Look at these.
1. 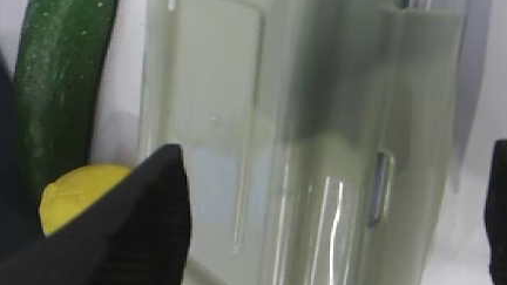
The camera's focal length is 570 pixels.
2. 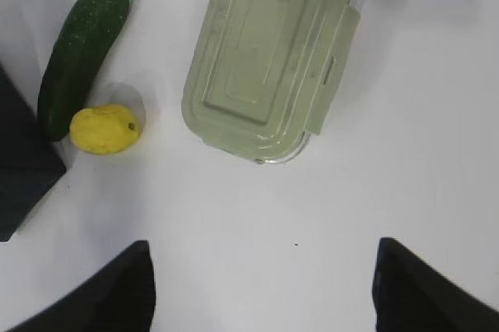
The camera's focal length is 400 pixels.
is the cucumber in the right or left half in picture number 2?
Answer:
Left.
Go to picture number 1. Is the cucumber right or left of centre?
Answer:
Left.
